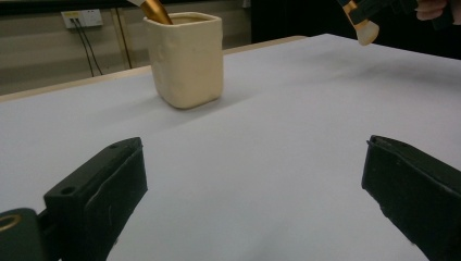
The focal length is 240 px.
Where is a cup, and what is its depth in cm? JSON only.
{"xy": [186, 59], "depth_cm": 27.9}
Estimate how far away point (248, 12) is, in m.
1.802
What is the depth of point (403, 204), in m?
0.075
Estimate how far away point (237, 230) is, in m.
0.173
